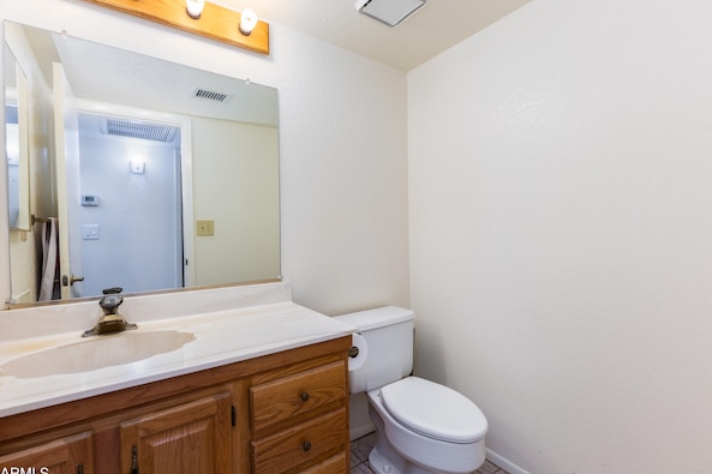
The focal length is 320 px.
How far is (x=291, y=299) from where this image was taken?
5.10ft

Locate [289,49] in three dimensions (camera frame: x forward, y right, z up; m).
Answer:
(1.58, -0.33, 0.93)

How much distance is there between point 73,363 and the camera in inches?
38.7

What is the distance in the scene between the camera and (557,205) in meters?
1.39

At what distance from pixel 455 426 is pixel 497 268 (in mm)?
753

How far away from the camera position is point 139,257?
1230 millimetres

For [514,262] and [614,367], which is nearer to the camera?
[614,367]

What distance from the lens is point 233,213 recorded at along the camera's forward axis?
4.78 ft

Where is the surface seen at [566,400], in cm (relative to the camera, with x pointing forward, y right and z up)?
(136, 88, -69)

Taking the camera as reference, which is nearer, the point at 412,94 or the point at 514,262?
the point at 514,262

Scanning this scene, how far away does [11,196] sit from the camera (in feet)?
3.30

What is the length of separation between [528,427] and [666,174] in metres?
1.18

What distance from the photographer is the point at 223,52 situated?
141 centimetres

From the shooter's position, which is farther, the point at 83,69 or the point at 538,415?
the point at 538,415

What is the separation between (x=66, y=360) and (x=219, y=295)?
52 cm

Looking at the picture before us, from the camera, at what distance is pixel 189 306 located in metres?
1.28

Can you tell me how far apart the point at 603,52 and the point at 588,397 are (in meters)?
1.35

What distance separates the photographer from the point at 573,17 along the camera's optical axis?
4.36ft

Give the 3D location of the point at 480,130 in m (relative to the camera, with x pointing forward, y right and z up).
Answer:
(1.66, 0.63, 0.54)

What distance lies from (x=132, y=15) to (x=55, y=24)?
0.82 feet

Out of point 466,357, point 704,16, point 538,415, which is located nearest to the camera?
point 704,16

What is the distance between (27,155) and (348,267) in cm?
137

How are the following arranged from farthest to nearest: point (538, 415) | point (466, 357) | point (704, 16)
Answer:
point (466, 357) → point (538, 415) → point (704, 16)
